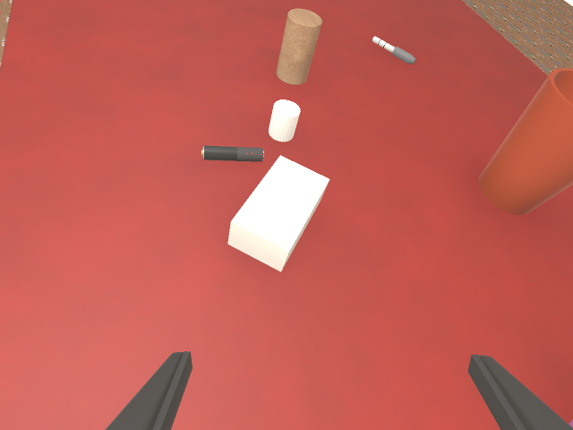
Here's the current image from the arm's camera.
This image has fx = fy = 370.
### i need the depth for the cylinder at x=298, y=46
[A] 22 inches
[B] 13 inches
B

### The battery at x=232, y=153 — depth?
[A] 18 inches
[B] 6 inches
[C] 11 inches
[D] 29 inches
C

### How far from the camera would you say the plug at x=396, y=51 is?
[A] 4 inches
[B] 8 inches
[C] 17 inches
[D] 35 inches
C

### The box at x=277, y=212 and the surface at x=551, y=399: distance?
[A] 13 inches
[B] 5 inches
[C] 8 inches
C

### Is the box at x=277, y=212 farther from the camera than the cup at x=534, y=150?
[A] No
[B] Yes
A

### So how far away from us is the surface at x=23, y=417 in this picture? Use inches. Roughly is fine.
6 inches

